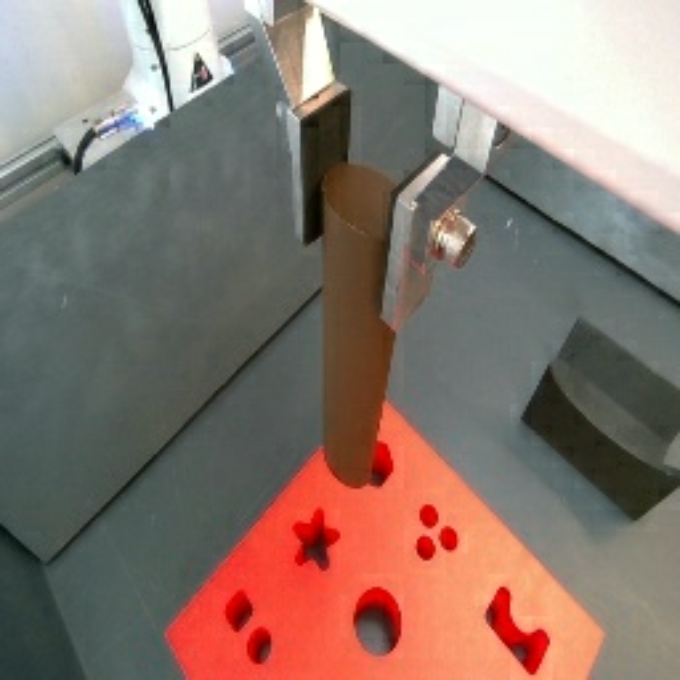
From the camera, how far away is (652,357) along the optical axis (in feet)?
1.525

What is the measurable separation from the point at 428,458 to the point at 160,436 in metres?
0.266

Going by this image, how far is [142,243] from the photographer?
0.408 metres

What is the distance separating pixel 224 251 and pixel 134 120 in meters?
0.278

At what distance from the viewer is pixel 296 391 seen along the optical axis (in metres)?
0.457

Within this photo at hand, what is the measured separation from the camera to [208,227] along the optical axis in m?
0.441

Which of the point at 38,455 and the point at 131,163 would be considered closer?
the point at 38,455

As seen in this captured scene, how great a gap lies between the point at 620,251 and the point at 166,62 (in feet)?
1.967

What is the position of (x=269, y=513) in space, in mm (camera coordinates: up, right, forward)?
(-107, -52, 346)

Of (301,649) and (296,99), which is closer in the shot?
(296,99)

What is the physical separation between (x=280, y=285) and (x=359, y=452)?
11.24 inches

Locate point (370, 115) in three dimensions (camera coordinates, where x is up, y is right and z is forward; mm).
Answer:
(217, 49, 526)

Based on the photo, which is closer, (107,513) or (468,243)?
(468,243)

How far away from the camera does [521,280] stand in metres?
0.523

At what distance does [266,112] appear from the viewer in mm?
469

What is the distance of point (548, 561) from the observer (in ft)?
1.214

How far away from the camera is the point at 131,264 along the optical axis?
0.403 m

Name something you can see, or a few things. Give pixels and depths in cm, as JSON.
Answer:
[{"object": "red block", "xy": [293, 606], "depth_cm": 31.3}]
